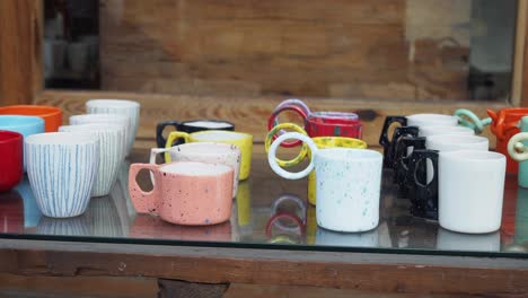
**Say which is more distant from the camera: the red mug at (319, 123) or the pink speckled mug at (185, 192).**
the red mug

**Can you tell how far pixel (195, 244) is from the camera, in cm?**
148 cm

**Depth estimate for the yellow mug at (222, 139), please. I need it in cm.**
178 cm

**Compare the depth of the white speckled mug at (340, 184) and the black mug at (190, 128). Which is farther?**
the black mug

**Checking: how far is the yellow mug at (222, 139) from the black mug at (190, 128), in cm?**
11 cm

